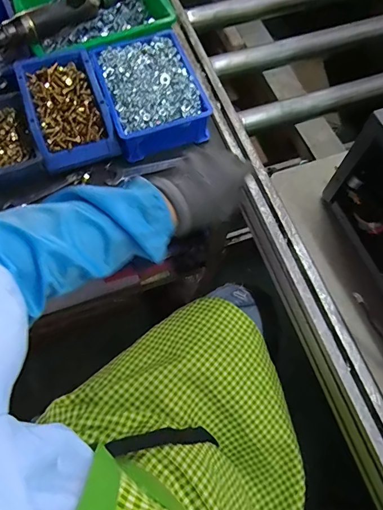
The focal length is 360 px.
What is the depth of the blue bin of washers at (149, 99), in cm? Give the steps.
Edges: (135, 39), (173, 148)
True span ~ 19.0 cm
Span in pixels = sqrt((173 - 135)**2 + (148 - 39)**2) = 115 px
Depth = focal length * true span / span in pixels = 360 * 19.0 / 115 = 59.5 cm
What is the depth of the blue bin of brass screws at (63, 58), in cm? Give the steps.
Edges: (49, 55), (83, 166)
True span ~ 18.2 cm
Span in pixels = sqrt((83 - 49)**2 + (166 - 55)**2) = 116 px
Depth = focal length * true span / span in pixels = 360 * 18.2 / 116 = 56.5 cm
